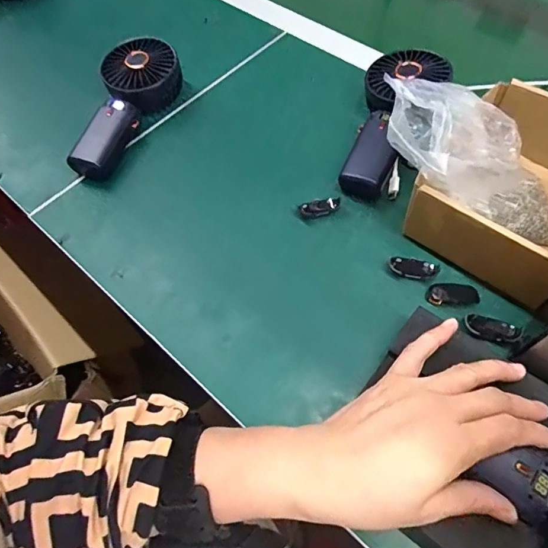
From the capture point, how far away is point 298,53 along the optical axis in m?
0.571

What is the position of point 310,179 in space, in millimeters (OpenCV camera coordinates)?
(38, -99, 450)

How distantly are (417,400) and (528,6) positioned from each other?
38.92 inches

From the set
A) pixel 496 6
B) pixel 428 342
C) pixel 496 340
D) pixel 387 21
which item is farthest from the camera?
pixel 387 21

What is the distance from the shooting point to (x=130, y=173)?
0.477 m

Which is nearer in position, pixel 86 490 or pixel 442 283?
pixel 86 490

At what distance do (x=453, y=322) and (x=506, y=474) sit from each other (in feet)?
0.327

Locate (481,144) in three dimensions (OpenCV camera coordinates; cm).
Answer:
(16.9, -10.6, 34.9)

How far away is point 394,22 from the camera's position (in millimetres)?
1318

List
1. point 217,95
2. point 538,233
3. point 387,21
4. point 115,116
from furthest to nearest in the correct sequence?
1. point 387,21
2. point 217,95
3. point 115,116
4. point 538,233

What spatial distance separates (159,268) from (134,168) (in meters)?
0.138

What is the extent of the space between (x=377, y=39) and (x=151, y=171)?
3.847ft

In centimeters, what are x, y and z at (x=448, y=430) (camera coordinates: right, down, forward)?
(10.2, 9.2, 25.3)

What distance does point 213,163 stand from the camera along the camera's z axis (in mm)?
472

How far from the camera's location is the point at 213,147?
0.484 meters

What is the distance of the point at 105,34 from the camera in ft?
3.428

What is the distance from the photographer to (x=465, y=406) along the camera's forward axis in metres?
0.263

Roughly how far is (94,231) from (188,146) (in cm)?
14.0

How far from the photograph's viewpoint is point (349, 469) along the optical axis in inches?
9.65

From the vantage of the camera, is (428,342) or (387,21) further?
(387,21)

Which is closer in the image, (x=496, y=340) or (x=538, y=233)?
(x=496, y=340)

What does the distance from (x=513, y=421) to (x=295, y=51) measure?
0.509 meters

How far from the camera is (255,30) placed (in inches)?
22.73
